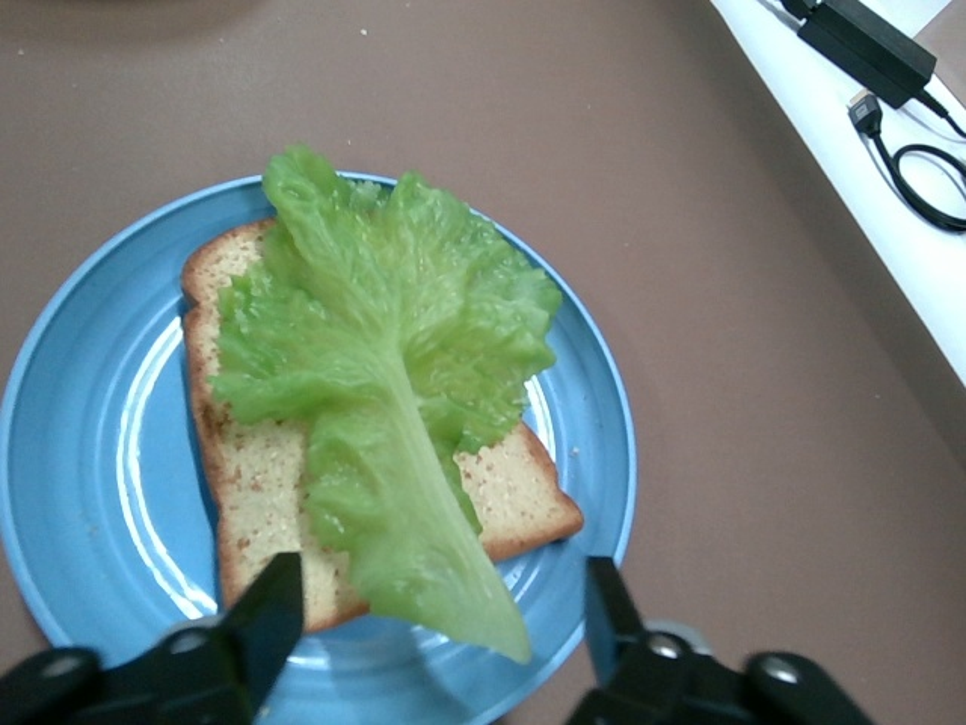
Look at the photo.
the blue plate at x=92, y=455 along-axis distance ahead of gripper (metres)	0.014
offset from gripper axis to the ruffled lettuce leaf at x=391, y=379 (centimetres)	left 1.7; up 5.4
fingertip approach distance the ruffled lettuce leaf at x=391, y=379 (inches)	0.7
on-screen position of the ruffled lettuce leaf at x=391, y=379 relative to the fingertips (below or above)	above
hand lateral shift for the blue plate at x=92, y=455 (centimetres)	left 10.7
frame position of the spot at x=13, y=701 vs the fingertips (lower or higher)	lower
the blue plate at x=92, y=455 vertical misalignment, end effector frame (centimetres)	up 3.1
